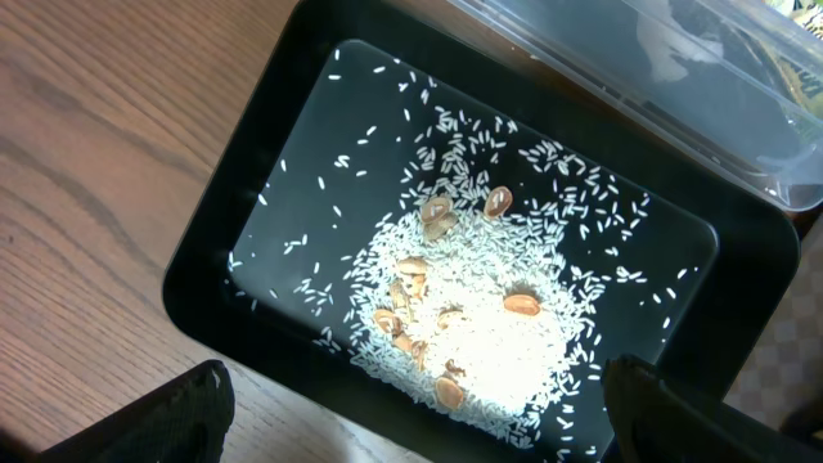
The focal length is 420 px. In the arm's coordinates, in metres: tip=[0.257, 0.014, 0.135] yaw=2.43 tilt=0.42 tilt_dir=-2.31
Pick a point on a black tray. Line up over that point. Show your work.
Black tray: pixel (261, 338)
Spot straight below the gripper: (409, 283)
Gap right in the image ≈ -0.081 m
Gap up in the image ≈ -0.030 m
Image right, in the arm's axes = (cos(yaw), sin(yaw)) = (cos(2.43), sin(2.43)) = (-0.757, 0.653)
Image up, in the arm's axes = (-sin(yaw), cos(yaw)) = (-0.653, -0.757)
Move = gap right × image right + gap up × image up = -0.081 × (-0.757, 0.653) + (-0.030) × (-0.653, -0.757) = (0.081, -0.030) m
Goal = tip + move = (0.257, 0.014) + (0.081, -0.030) = (0.338, -0.016) m
Length of the move = √(0.081² + (-0.030)²) = 0.086 m
Lined up before moving (within 0.02 m)? 0.086 ≥ 0.02, so no
